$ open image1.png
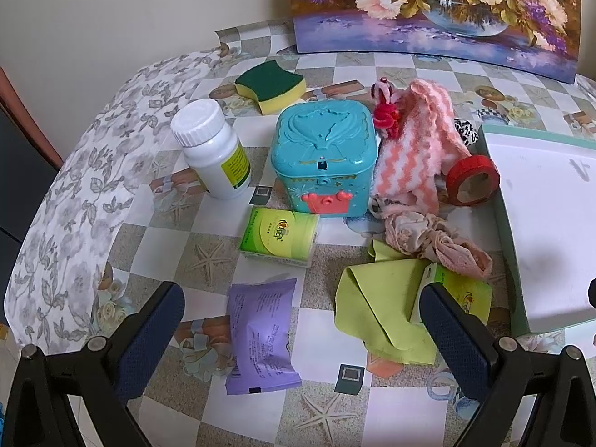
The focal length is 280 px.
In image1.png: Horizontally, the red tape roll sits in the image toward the right.
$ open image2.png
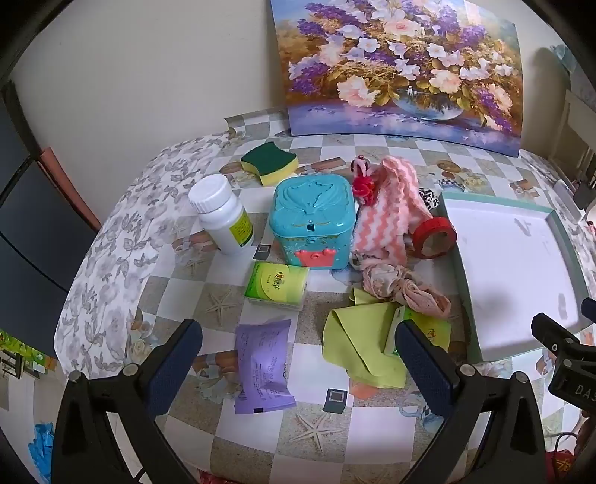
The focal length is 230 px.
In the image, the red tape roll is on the right.
